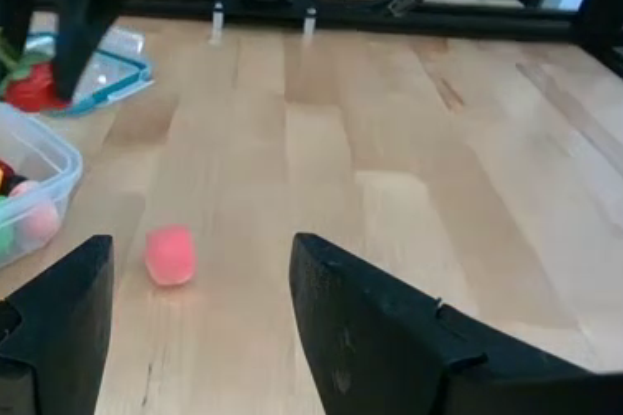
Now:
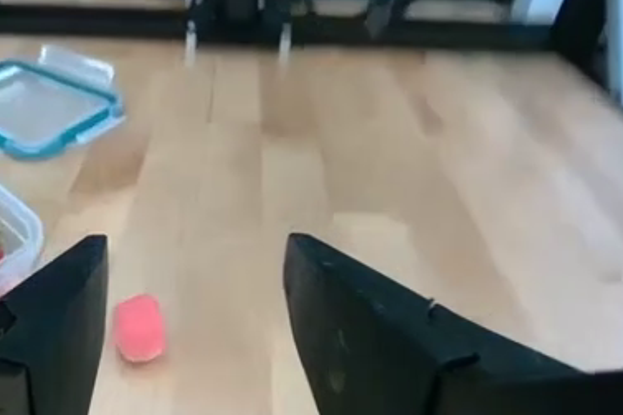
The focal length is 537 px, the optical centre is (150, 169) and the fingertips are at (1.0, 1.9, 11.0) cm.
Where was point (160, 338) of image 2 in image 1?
[191, 265]
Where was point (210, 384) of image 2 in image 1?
[237, 309]
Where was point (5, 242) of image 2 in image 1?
[43, 172]
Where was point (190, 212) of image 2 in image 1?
[217, 164]
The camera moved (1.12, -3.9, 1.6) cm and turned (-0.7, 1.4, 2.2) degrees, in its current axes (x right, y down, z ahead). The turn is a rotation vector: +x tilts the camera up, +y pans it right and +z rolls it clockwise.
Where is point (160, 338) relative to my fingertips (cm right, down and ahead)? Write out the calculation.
Same point in image 1: (191, 265)
Lens distortion: small
Corrected for the turn = (191, 265) rotated by (0.7, -1.4, -2.2) degrees = (181, 257)
Parallax in y = 257 - 338 = -81 px
Pixels from centre = 257 - 169 = 88 px
Depth = (focal length · move down - pixels from centre · move ahead) / parallax = (537 · (-3.9) - 88 · 1.6) / (-81) = (-2094.3 - 140.8) / (-81) = -2235.1 / (-81) = 27.6 cm
Right of the camera = (x - centre x) · depth / focal length = (160 - 150) · 27.6 / 537 = 0.5 cm
Down from the camera = (y - centre y) · depth / focal length = (338 - 169) · 27.6 / 537 = 8.7 cm
Offset = (right, down, depth) - fingertips = (0.5, 8.7, 27.6) - (1.0, 1.9, 11.0) = (-0.5, 6.8, 16.6) cm
Between the fingers? no
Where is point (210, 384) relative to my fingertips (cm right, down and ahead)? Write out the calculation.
Same point in image 1: (237, 309)
Lens distortion: small
Corrected for the turn = (237, 309) rotated by (0.7, -1.4, -2.2) degrees = (228, 298)
Parallax in y = 298 - 384 = -86 px
Pixels from centre = 298 - 169 = 129 px
Depth = (focal length · move down - pixels from centre · move ahead) / parallax = (537 · (-3.9) - 129 · 1.6) / (-86) = (-2094.3 - 206.4) / (-86) = -2300.7 / (-86) = 26.8 cm
Right of the camera = (x - centre x) · depth / focal length = (210 - 150) · 26.8 / 537 = 3.0 cm
Down from the camera = (y - centre y) · depth / focal length = (384 - 169) · 26.8 / 537 = 10.7 cm
Offset = (right, down, depth) - fingertips = (3.0, 10.7, 26.8) - (1.0, 1.9, 11.0) = (2.0, 8.8, 15.8) cm
Between the fingers? no
